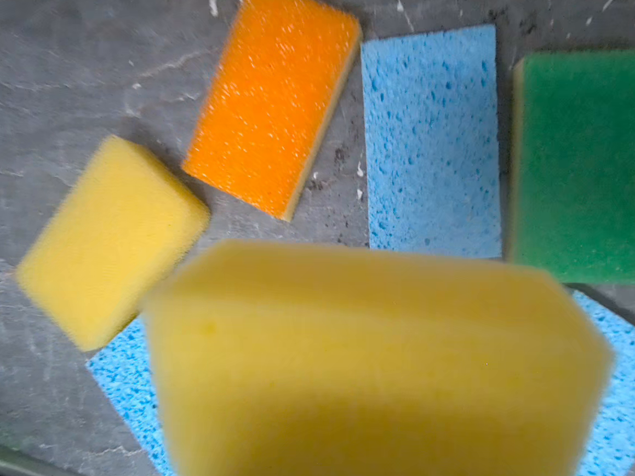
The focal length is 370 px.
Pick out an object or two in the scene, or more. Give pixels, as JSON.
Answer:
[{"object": "thick yellow sponge", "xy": [370, 404]}]

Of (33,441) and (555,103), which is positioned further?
(33,441)

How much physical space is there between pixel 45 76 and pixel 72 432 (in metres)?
0.234

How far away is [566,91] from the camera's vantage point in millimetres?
183

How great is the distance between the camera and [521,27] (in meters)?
0.207

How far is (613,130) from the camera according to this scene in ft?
0.581

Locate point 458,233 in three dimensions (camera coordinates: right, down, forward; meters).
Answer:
(0.080, -0.002, 0.202)

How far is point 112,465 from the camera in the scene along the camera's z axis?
0.896 feet

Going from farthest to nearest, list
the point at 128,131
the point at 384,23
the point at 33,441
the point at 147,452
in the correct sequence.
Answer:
the point at 33,441
the point at 128,131
the point at 147,452
the point at 384,23

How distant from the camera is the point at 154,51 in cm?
26.3

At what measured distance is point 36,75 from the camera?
11.21 inches

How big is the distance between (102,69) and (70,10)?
0.142 ft

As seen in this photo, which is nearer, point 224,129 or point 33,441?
point 224,129

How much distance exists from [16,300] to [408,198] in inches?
11.25

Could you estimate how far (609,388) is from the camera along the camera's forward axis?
0.182m

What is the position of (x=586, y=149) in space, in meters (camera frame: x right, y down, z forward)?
(0.141, -0.043, 0.181)

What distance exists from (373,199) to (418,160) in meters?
0.033

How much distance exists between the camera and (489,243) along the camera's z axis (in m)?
0.197
